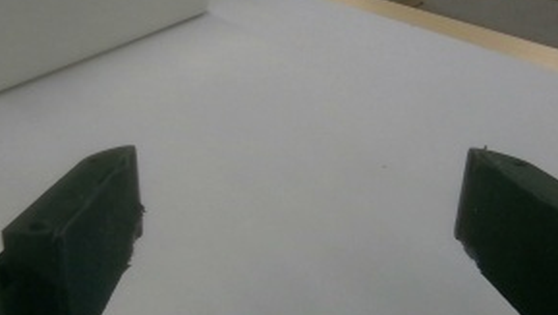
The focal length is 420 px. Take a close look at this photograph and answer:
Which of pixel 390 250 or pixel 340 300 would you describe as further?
pixel 390 250

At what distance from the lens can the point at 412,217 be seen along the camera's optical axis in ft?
0.794

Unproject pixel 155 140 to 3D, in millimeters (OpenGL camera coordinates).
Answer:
(-86, 12, -289)

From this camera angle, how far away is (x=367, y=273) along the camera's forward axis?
0.214 meters

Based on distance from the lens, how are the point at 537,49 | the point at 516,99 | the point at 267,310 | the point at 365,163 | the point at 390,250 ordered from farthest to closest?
the point at 537,49 → the point at 516,99 → the point at 365,163 → the point at 390,250 → the point at 267,310

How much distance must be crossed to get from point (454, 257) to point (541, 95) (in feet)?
0.631

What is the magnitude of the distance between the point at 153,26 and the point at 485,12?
2045mm

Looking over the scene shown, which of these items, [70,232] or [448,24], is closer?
[70,232]

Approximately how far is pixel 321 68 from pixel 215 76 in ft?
0.303

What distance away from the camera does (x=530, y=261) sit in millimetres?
79

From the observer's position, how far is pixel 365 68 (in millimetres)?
366

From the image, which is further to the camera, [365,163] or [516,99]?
[516,99]

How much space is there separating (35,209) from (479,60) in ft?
1.287

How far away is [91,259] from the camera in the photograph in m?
0.071

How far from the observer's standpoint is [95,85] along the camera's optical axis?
33.9 cm

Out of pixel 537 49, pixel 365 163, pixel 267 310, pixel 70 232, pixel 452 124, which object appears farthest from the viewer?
pixel 537 49

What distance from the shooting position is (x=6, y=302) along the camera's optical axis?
6.3cm

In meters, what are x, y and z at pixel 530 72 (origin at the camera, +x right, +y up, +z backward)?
(0.214, 0.073, -0.364)

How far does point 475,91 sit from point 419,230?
6.36 inches

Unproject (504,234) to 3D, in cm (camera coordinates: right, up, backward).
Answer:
(4.4, -1.5, -8.5)

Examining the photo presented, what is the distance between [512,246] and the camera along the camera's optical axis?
0.083m

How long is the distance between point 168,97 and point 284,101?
0.092m

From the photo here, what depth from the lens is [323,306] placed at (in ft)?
0.658
